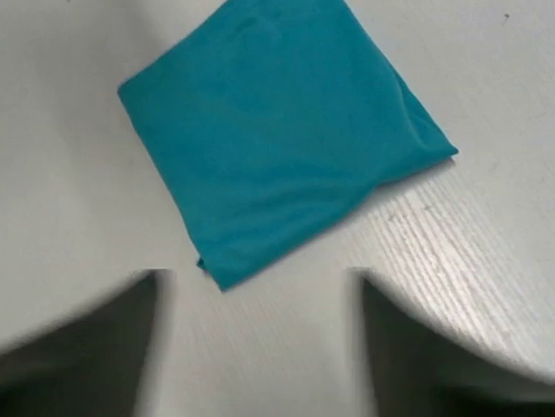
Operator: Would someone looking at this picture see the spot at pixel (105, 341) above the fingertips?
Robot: No.
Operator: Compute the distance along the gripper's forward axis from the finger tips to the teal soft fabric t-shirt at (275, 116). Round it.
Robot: 23 centimetres.
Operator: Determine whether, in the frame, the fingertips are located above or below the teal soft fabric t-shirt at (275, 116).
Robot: Below.
